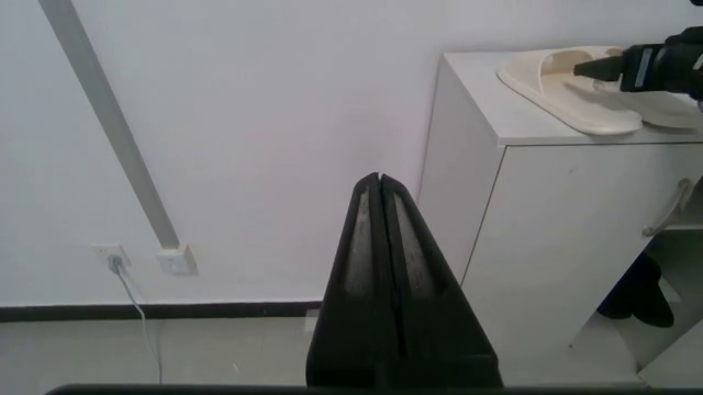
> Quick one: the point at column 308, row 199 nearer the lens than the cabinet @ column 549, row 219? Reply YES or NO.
NO.
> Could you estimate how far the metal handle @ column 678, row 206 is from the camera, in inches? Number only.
16.1
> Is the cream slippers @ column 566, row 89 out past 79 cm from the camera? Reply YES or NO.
NO.
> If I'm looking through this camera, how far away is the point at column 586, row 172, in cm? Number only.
36.9
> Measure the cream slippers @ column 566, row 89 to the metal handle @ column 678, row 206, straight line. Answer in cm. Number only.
18.7
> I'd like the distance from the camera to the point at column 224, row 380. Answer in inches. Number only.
34.4
